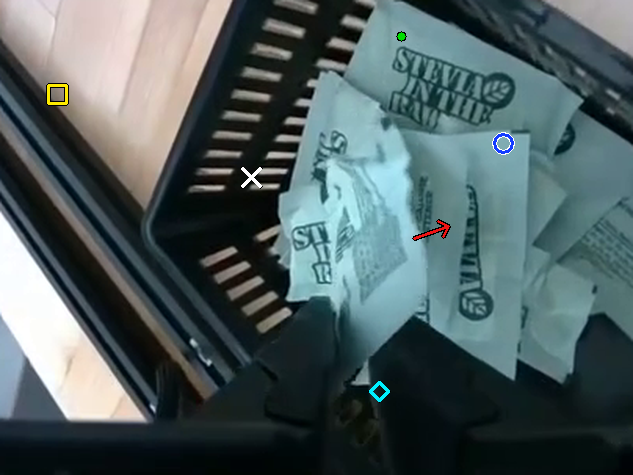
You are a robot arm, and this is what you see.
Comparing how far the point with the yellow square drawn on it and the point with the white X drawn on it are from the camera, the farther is the point with the yellow square drawn on it.
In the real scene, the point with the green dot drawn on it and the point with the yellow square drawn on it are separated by 21.1 centimeters, point to point.
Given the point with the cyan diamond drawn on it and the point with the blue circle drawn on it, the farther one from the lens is the point with the blue circle drawn on it.
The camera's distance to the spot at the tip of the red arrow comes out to 12.0 centimeters.
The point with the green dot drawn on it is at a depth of 13.7 centimeters.
